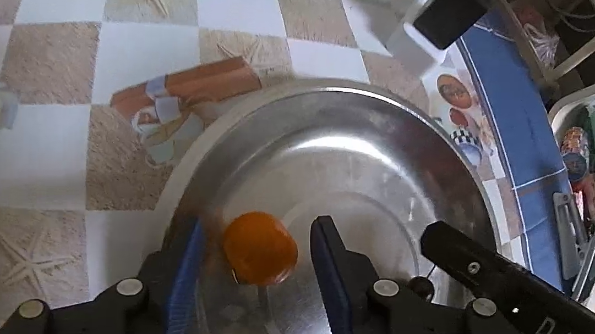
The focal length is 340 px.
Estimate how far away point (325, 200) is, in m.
0.195
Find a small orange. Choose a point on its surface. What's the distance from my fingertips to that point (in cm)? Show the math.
Where the fingertips would meet: at (253, 222), depth ≈ 13.1 cm
Small orange: at (258, 245), depth ≈ 14.3 cm
Ahead = object depth − fingertip depth = 14.3 − 13.1 = 1.2 cm
Right of the fingertips ≈ 0.2 cm
Down from the fingertips ≈ 1.4 cm
Distance = √(ahead² + right² + down²) = √(1.2² + 0.2² + 1.4²) = 1.9 cm
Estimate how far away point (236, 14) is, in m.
0.235
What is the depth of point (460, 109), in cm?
27.7
